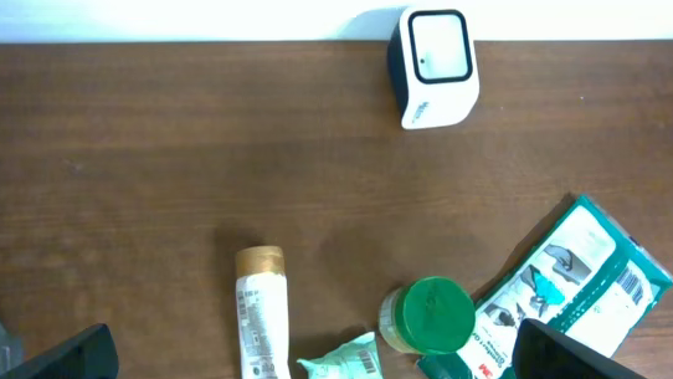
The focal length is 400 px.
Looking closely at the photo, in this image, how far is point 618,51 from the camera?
639 millimetres

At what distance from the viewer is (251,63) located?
1.701ft

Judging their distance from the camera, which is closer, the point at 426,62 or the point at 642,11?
the point at 426,62

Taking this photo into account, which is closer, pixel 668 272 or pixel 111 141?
pixel 111 141

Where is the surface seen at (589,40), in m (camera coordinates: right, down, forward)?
(0.385, -0.227, 0.636)

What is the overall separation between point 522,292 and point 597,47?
1.403 ft

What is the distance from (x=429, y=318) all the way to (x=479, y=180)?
0.734ft

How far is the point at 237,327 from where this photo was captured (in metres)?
0.395

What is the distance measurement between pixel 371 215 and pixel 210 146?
20.4 cm

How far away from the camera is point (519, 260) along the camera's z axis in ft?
1.562

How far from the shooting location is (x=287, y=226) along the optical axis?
0.444 m

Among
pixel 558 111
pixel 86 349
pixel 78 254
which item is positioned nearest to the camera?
pixel 86 349

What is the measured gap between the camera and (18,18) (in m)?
0.448

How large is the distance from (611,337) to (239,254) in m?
0.410

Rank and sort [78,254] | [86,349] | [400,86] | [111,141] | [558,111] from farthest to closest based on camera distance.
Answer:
[558,111], [400,86], [111,141], [78,254], [86,349]

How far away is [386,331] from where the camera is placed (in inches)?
15.51

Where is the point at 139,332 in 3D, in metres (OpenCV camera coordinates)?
(-0.192, 0.139, 0.378)

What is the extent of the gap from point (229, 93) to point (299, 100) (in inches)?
3.45

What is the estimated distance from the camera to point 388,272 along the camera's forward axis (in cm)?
44.4

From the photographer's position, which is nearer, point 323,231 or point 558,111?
point 323,231

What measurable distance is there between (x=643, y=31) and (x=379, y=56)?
420 mm

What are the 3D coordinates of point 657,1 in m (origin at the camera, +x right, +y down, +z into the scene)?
(0.438, -0.256, 0.575)

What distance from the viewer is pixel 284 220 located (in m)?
0.446
